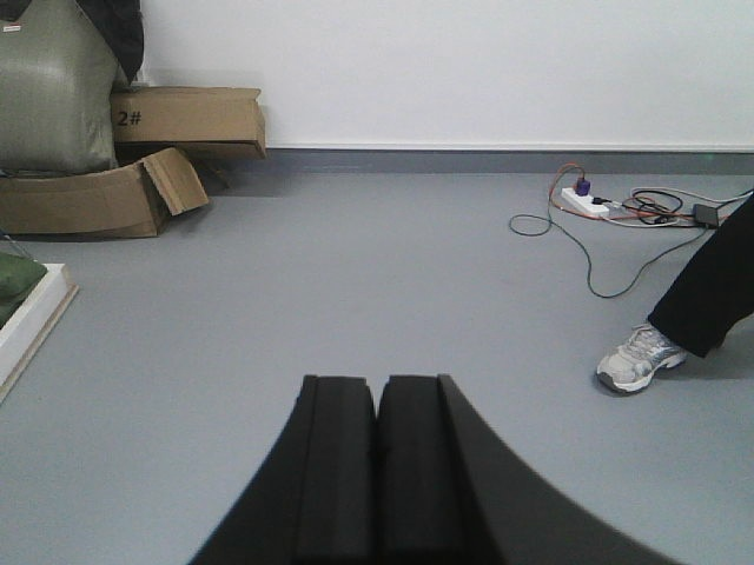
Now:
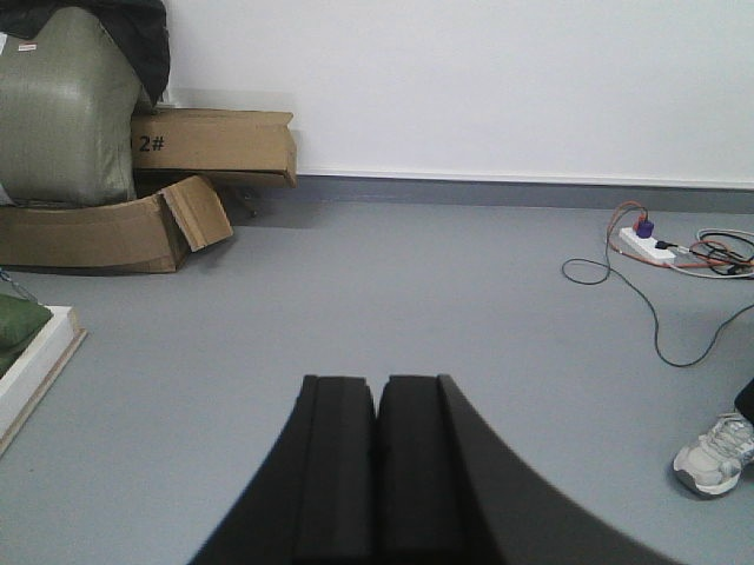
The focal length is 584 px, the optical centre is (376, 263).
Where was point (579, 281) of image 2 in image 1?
[523, 234]
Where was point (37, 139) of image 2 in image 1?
[25, 113]
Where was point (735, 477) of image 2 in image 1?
[648, 377]
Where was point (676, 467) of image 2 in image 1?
[599, 371]
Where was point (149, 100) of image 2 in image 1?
[125, 79]
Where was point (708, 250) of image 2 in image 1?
[639, 204]
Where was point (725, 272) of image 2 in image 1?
[651, 222]
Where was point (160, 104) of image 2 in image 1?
[135, 83]
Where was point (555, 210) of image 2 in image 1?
[505, 175]
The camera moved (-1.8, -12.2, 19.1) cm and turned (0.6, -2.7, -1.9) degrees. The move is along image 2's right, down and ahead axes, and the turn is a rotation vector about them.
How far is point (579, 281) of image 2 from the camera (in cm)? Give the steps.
Match in image 1: (523, 234)
Lens distortion: small
Without the rotation = (523, 234) rotated by (-0.6, 2.7, 1.9) degrees = (553, 245)
Shift in y = 245 − 281 = -36 px
Pixels from centre = 245 − 263 = -18 px
Depth = (focal length × move down − pixels from centre × move ahead) / shift = (584 × (-12.2) − (-18) × 19.1) / (-36) = (-7124.8 − (-343.8)) / (-36) = -6781 / (-36) = 188.4 cm
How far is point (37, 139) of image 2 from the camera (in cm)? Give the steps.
Match in image 1: (25, 113)
Lens distortion: small
Without the rotation = (25, 113) rotated by (-0.6, 2.7, 1.9) degrees = (67, 113)
Shift in x = 67 − 37 = 30 px
Pixels from centre = 67 − 376 = -309 px
Depth = (focal length × move right − pixels from centre × move ahead) / shift = (584 × (-1.8) − (-309) × 19.1) / 30 = (-1051.2 − (-5901.9)) / 30 = 4850.7 / 30 = 161.7 cm
